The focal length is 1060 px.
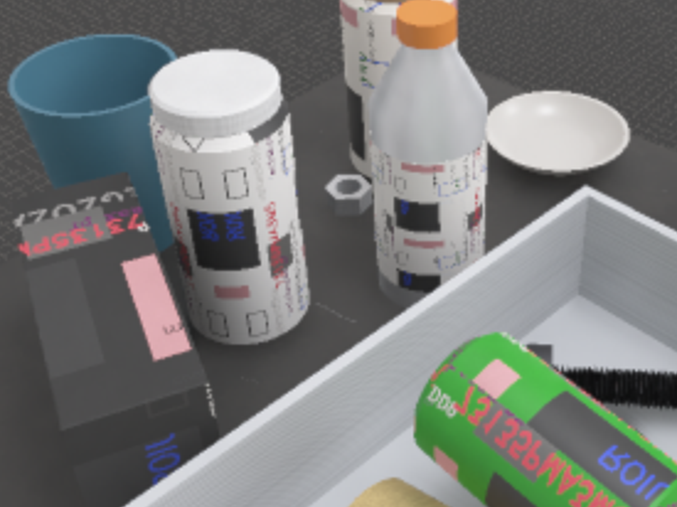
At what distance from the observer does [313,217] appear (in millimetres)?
680

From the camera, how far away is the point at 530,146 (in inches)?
28.34

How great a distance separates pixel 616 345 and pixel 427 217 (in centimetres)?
12.6

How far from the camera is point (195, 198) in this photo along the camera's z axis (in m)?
0.527

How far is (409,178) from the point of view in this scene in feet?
1.797

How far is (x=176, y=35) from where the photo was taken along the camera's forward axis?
8.504ft

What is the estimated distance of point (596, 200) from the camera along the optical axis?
0.554 meters

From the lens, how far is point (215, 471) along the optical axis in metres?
0.444

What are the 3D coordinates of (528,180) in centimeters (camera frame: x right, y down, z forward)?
(12.6, -4.8, 69.6)

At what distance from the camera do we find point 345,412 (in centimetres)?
49.0

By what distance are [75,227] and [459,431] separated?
0.225 meters

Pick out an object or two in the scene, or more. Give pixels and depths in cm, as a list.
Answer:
- bowl (557, 131): 73.2 cm
- nut (348, 195): 67.3 cm
- jar (230, 193): 52.3 cm

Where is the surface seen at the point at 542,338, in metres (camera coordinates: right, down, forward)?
(0.113, 0.047, 0.578)

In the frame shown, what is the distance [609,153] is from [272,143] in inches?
10.98
